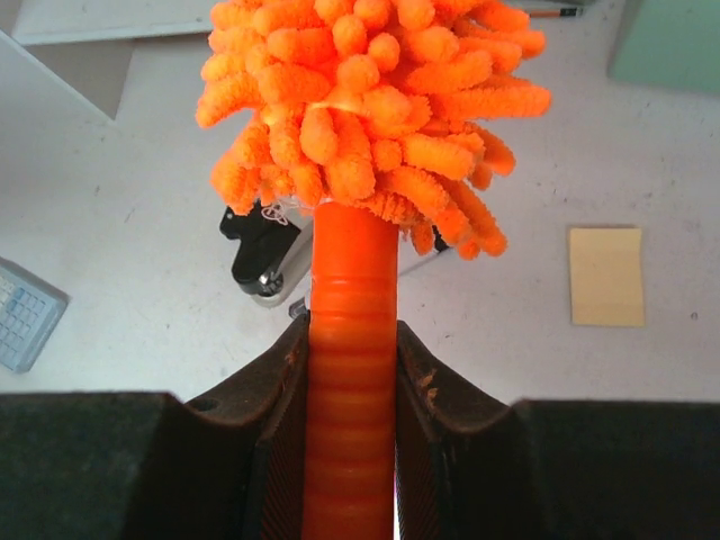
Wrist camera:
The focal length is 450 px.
Please tell me the depth of the point at <294, 196> as seen from the camera. Report lengths in centimeters. Tell me briefly.
Answer: Looks like 11.7cm.
is the point at <363, 423> further away than 6cm from cam
Answer: Yes
Where along the depth axis is the point at <59, 234>, counting from the camera (centimeters)? Tell me briefly.
Answer: 47.3cm from the camera.
What margin of depth does the point at <213, 160> have over the point at <642, 331> (centimeters)? Tell me briefly.
Answer: By about 12.2cm.
What distance separates the point at <42, 52> from the point at <59, 234> (centimeters)? Tell me briefly.
Answer: Looks like 17.7cm.
Depth check: which is nearer the camera, the point at <293, 330> or the point at <42, 52>? Tell me briefly.
Answer: The point at <293, 330>, it seems.
